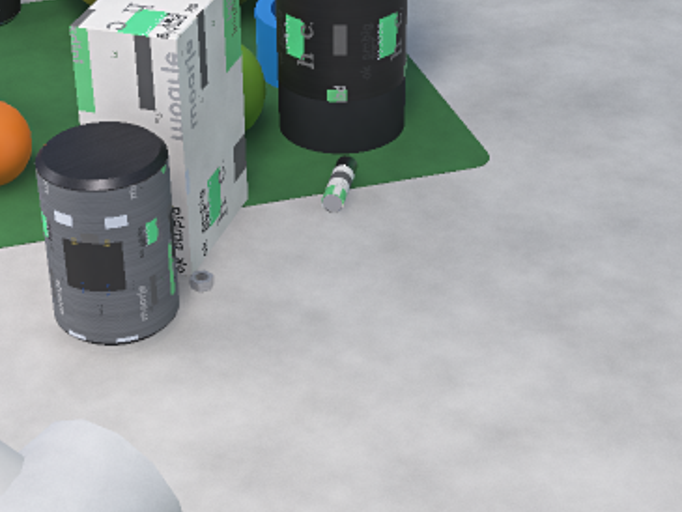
Camera distance of the battery at (339, 184)? Reply in plain English.

The battery at (339, 184) sits about 1.007 meters away.

Camera distance of the box at (172, 86)? Reply in plain English.

The box at (172, 86) sits about 0.873 meters away.

Camera distance of point (68, 481)? Reply in plain English.

Point (68, 481) sits about 0.566 meters away.

